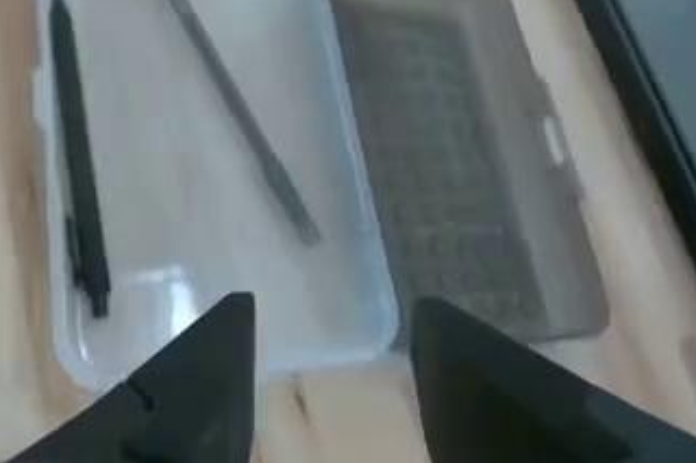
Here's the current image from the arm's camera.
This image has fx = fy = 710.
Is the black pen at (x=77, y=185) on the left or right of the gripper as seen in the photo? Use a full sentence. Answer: Relative to the gripper, the black pen at (x=77, y=185) is on the left.
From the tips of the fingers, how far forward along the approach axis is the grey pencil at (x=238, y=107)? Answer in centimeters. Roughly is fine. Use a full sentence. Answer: The grey pencil at (x=238, y=107) lies ahead of the gripper tips, along the gripper axis, by 23 centimeters.
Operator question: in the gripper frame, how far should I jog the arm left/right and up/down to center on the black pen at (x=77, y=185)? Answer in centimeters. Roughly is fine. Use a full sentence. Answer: To line the gripper up with the black pen at (x=77, y=185) in its own frame, it should move 9 centimeters left and 4 centimeters down.
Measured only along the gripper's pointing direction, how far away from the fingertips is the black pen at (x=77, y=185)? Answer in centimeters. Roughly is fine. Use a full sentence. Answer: Projected onto the approach axis, the distance from the fingertips to the black pen at (x=77, y=185) comes to 17 centimeters.
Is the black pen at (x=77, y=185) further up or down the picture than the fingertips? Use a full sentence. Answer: The black pen at (x=77, y=185) is further up in the picture.
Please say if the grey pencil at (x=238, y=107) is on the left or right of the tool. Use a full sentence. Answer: The grey pencil at (x=238, y=107) is positioned to the gripper's left.
